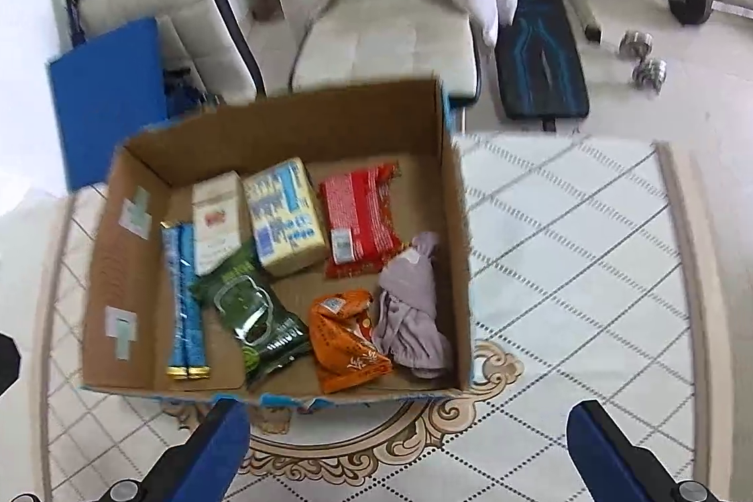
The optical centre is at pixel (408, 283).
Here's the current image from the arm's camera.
[request] Estimate the camera-relative 3D coordinates of the orange packet. Units: centimeters. Axes: x forward, y right, z up.
[reply] (32.6, -5.3, -3.0)
